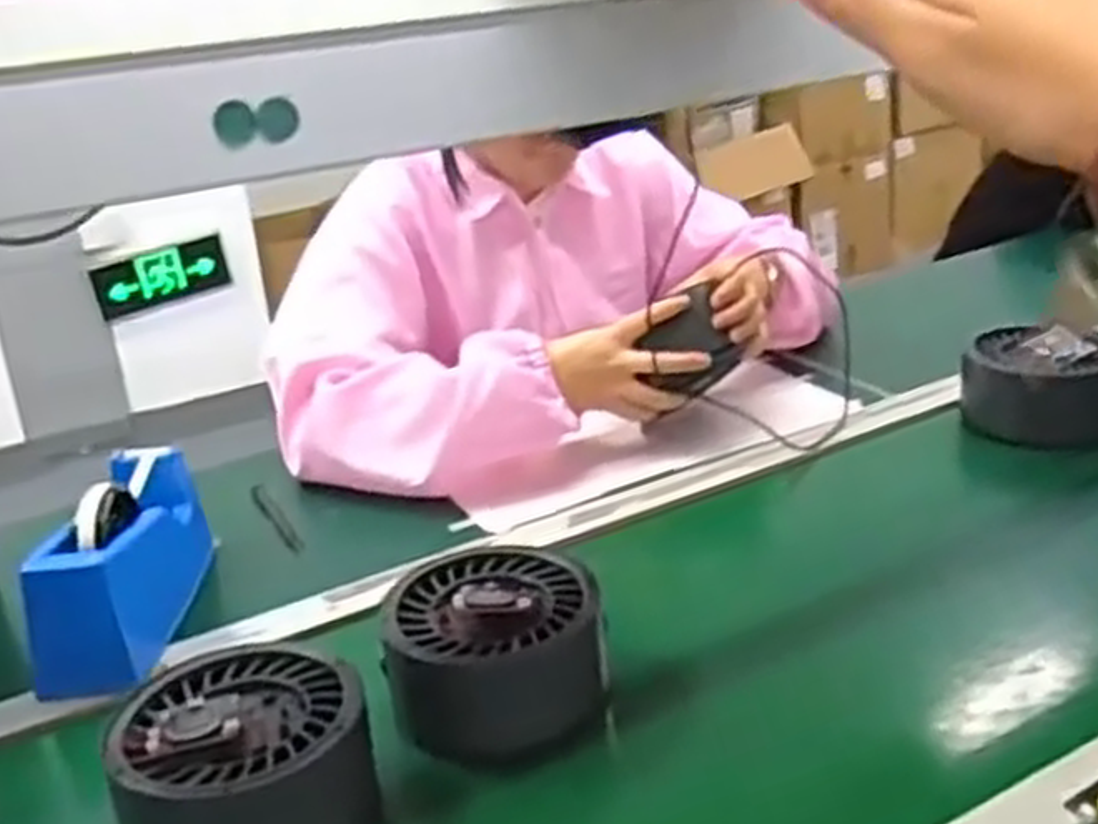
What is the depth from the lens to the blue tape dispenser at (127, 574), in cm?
88.8
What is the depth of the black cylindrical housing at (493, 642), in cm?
77.7
